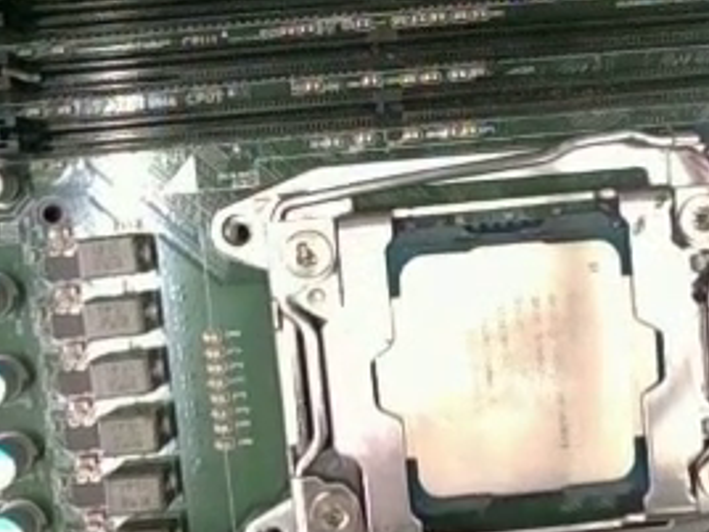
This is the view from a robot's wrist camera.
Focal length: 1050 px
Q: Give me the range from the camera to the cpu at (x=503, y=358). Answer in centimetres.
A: 18.2 cm
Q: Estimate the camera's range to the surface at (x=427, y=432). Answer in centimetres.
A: 18.5 cm
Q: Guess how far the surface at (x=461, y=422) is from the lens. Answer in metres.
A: 0.184 m
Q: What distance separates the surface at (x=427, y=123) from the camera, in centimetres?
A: 18.8 cm
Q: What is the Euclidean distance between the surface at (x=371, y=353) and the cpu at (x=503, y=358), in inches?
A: 0.9 in
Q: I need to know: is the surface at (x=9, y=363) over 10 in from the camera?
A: no
